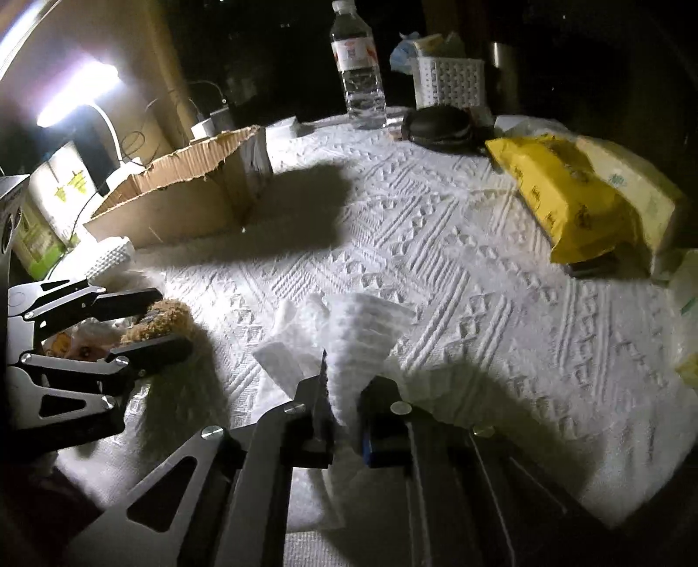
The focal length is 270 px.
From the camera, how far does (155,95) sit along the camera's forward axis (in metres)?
0.417

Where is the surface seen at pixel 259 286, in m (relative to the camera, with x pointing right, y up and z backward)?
(-0.061, 0.000, -0.187)

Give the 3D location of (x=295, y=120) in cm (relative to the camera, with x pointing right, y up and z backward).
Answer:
(-8.5, 28.5, -39.6)

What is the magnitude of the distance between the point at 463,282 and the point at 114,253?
27.8 centimetres

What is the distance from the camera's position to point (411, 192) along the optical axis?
0.747ft

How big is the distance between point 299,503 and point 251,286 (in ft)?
0.478

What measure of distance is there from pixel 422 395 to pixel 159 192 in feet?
0.847

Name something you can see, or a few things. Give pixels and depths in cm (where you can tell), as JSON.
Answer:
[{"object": "crumpled white tissue", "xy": [363, 336], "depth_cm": 9.9}, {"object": "white lattice basket", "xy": [449, 80], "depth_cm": 27.8}, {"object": "water bottle", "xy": [359, 65]}, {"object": "table", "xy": [458, 244], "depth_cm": 17.3}, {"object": "yellow tissue pack", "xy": [562, 196], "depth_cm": 12.4}, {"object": "lamp", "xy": [78, 91]}]

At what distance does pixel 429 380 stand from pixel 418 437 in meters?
0.057

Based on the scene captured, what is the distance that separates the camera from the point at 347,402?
0.087m

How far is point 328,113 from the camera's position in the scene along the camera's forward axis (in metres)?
0.449

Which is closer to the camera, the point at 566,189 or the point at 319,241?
the point at 566,189

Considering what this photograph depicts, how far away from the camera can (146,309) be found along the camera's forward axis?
0.518 feet

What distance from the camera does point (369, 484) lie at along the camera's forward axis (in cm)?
9.4

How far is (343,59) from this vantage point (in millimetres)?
279

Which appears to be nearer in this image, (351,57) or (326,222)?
(326,222)

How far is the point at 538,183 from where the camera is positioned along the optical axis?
0.149m

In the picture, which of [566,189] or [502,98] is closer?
[566,189]
